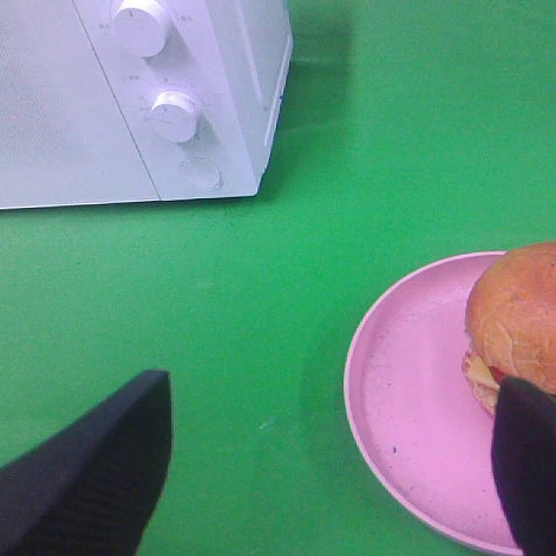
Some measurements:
If the pink plate located at (420,427) is the target, which direction of camera turn would worsen the aim, right or left?
Answer: left
Which way does the pink plate located at (420,427) travel if it's shoved outward, away from the photo's middle, right or left?
Answer: right
Which gripper side, left or right, should face the round button located at (142,24) for a sideways push, as the camera sees it?
Answer: left
